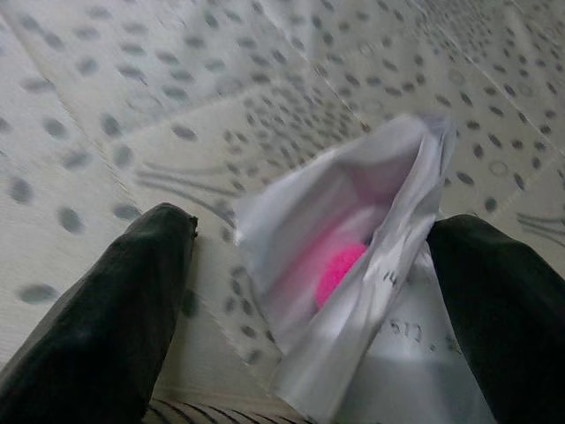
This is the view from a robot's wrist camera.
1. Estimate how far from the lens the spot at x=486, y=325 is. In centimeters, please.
I'd estimate 7.4 cm.
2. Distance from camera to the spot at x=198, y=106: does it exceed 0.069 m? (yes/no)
yes
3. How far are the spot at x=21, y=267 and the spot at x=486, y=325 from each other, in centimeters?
11.4 cm
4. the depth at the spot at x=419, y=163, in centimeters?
Approximately 9.5 cm.
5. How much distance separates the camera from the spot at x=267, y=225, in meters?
Roughly 0.091 m from the viewpoint.
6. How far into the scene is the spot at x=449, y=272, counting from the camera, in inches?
Roughly 3.5 in from the viewpoint.
